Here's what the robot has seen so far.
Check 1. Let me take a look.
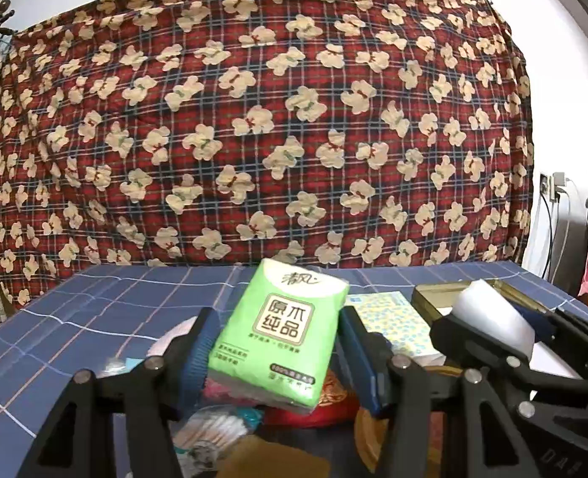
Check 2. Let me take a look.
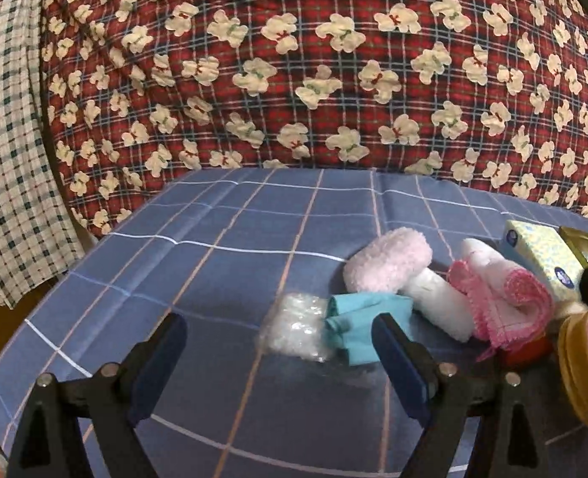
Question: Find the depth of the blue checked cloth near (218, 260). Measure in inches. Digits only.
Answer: 10.0

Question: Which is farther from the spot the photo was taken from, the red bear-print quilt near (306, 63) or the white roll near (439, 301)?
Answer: red bear-print quilt

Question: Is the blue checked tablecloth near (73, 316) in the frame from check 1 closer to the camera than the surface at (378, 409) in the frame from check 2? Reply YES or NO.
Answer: NO

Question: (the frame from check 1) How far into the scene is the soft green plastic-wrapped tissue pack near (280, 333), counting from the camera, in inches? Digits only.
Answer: 4.0

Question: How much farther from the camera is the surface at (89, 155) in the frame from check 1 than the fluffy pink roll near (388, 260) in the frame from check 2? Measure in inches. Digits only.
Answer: 9.3

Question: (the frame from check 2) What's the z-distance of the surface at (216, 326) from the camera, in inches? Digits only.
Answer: 7.3

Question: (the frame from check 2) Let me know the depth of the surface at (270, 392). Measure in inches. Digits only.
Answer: 5.6

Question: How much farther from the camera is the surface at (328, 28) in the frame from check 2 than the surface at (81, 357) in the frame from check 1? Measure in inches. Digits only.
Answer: 4.2

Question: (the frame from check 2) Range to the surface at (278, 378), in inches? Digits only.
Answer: 5.9

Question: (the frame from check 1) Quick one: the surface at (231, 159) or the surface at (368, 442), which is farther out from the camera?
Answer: surface at (231, 159)

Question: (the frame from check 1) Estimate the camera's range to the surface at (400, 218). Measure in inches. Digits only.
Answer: 21.5

